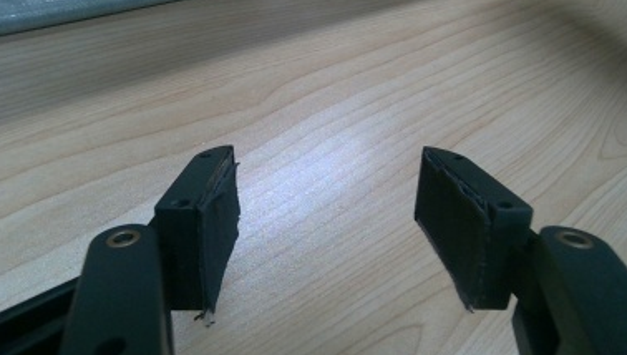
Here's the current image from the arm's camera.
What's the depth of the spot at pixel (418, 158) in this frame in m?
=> ~0.189 meters
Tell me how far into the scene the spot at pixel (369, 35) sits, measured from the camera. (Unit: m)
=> ~0.224 meters
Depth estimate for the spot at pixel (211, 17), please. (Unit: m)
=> ~0.193 meters
